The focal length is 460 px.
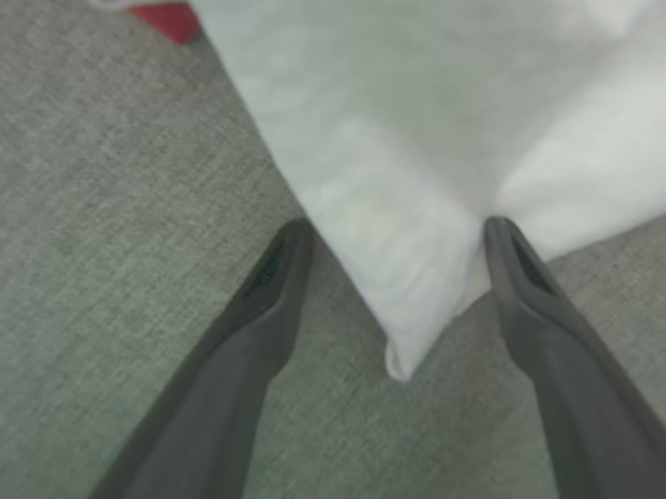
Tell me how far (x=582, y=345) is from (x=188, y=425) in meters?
0.06

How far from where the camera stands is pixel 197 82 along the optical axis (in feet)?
0.28

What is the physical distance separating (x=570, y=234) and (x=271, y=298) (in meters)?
0.06

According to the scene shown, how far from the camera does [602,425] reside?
60 mm

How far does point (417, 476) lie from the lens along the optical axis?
10.4 cm

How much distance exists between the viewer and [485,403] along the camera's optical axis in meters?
0.10

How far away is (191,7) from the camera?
7.8cm

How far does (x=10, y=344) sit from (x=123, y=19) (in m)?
0.07

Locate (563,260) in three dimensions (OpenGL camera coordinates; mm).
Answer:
(52, -3, -98)

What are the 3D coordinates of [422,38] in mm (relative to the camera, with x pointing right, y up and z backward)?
(17, 40, -82)

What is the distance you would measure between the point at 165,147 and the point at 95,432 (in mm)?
58

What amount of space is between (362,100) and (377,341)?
49mm

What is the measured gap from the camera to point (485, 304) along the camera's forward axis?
0.10m

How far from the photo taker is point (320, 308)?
3.75 inches

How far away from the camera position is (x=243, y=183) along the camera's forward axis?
0.09 m

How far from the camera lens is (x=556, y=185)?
9.2 centimetres

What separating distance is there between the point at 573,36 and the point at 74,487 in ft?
0.44

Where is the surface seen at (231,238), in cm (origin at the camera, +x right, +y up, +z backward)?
(-1.9, 0.2, -9.1)
